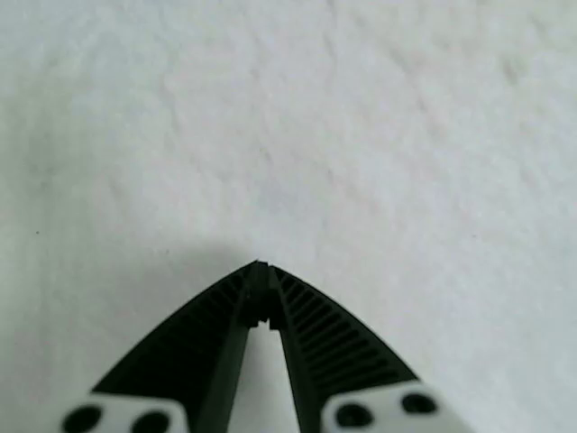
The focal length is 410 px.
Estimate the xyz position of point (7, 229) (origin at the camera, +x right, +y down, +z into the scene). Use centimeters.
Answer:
(-10.6, 0.5, 15.5)

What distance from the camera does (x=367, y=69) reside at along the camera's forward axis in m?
0.148

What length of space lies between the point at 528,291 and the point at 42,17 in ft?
0.685

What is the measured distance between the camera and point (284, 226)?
144 mm

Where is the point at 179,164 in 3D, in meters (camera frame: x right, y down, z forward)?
(-0.040, -0.019, 0.151)

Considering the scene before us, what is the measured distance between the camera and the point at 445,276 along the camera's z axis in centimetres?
13.6

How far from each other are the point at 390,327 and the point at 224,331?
2.47 inches

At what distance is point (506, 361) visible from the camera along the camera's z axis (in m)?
0.130

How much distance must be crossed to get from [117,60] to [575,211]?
173 mm

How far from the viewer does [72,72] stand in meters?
0.160

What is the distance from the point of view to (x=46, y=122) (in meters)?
0.159

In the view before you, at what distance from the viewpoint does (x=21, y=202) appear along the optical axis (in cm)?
15.6

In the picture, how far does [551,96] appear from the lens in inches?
5.50

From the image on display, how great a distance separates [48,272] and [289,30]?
0.127 meters

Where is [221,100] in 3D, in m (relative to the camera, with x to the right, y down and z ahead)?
(-0.025, -0.043, 0.152)

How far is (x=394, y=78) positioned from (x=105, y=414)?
0.434 feet

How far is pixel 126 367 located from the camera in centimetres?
8.5

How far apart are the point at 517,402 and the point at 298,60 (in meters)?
0.136
